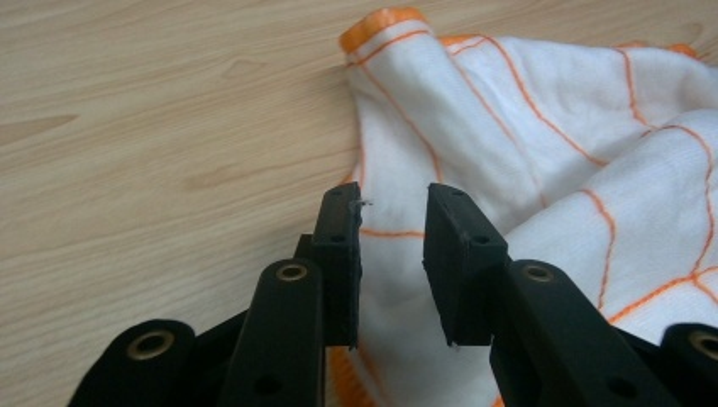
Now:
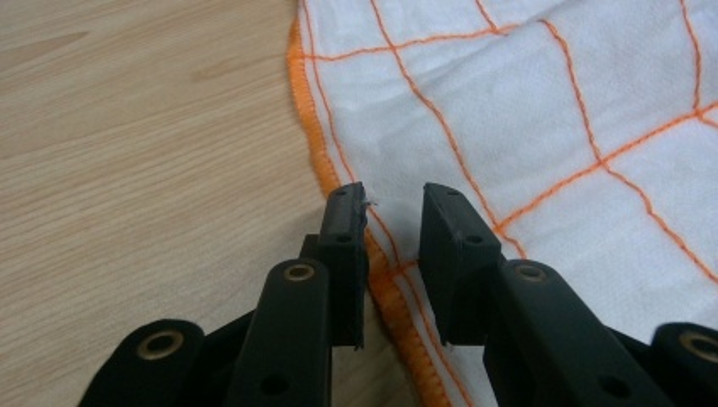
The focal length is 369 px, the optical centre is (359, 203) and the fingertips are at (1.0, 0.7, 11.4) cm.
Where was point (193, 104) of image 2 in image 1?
[184, 218]
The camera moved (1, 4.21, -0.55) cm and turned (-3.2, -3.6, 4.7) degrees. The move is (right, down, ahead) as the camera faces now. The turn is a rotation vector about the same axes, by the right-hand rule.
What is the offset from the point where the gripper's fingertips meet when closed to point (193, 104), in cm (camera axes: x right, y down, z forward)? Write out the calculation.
In image 1: (184, 218)
Lens distortion: small
Without the rotation = (184, 218) rotated by (3.2, 3.6, -4.7) degrees = (213, 210)
Disparity in y = 210 − 104 = 106 px
Pixels from centre = 210 − 203 = 7 px
Depth = (focal length × move down − pixels from centre × move ahead) / disparity = (369 × 4.21 − 7 × (-0.55)) / 106 = (1553.49 − (-3.85)) / 106 = 1557.34 / 106 = 14.7 cm
Right of the camera = (x − centre x) × depth / focal length = (193 − 359) × 14.7 / 369 = -6.6 cm
Down from the camera = (y − centre y) × depth / focal length = (104 − 203) × 14.7 / 369 = -3.9 cm
Offset = (right, down, depth) − fingertips = (-6.6, -3.9, 14.7) − (1.0, 0.7, 11.4) = (-7.6, -4.6, 3.3) cm
Between the fingers? no
